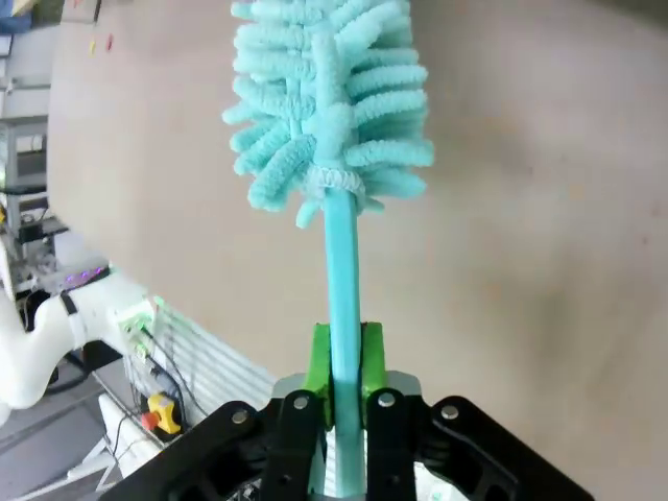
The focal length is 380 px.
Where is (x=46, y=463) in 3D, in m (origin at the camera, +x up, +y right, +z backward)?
(-1.987, -2.772, -2.466)

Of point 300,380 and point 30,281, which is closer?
point 300,380

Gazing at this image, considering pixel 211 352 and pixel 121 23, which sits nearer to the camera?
pixel 121 23

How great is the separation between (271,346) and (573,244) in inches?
12.10

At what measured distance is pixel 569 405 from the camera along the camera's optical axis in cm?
24.8

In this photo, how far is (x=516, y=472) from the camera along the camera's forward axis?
0.069 m

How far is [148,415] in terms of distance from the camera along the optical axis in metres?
0.766

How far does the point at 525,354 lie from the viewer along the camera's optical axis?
0.856 ft

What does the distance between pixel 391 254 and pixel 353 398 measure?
0.633 feet

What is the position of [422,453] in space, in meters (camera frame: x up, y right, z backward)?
(-0.055, 0.025, -0.094)

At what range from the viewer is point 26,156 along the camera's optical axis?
6.056 feet

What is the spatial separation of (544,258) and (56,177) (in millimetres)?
843

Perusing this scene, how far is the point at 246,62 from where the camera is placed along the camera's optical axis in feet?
0.356

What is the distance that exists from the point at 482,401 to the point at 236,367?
489 millimetres

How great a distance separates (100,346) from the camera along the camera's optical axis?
73.85 inches

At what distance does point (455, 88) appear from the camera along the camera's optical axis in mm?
242

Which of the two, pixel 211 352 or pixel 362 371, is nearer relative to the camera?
pixel 362 371

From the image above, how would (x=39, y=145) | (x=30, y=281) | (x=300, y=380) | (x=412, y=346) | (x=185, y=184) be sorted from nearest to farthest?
1. (x=300, y=380)
2. (x=412, y=346)
3. (x=185, y=184)
4. (x=30, y=281)
5. (x=39, y=145)

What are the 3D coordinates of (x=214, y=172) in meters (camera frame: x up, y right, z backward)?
(0.090, -0.126, -0.380)

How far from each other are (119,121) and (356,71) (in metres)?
0.492

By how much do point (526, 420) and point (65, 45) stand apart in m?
0.933

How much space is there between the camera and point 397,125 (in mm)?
112

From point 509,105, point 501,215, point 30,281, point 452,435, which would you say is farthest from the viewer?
point 30,281
